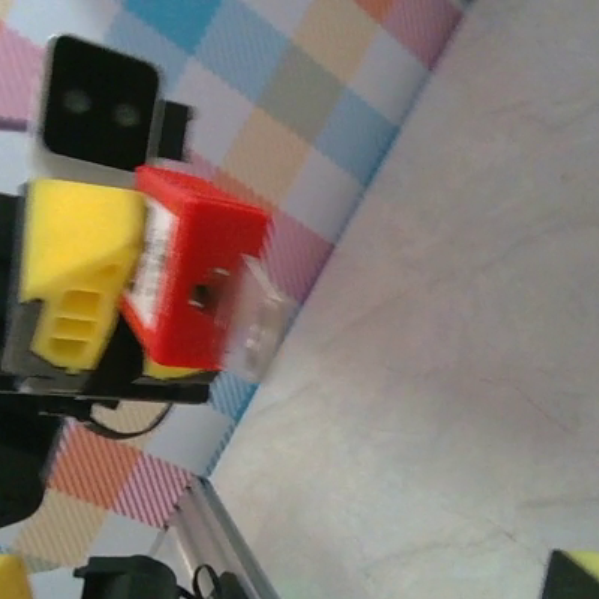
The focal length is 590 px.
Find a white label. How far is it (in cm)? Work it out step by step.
Location: (159, 228)
Edges: (140, 318), (163, 205)
Apparent span = √((163 − 140)² + (318 − 205)²) = 115 px
Physical span ≈ 2.7 cm
Distance = focal length × physical span ÷ apparent span = 590 × 2.7 ÷ 115 = 13.9 cm
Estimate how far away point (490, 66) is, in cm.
59.9
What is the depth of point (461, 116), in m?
0.602
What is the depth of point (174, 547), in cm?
69.9
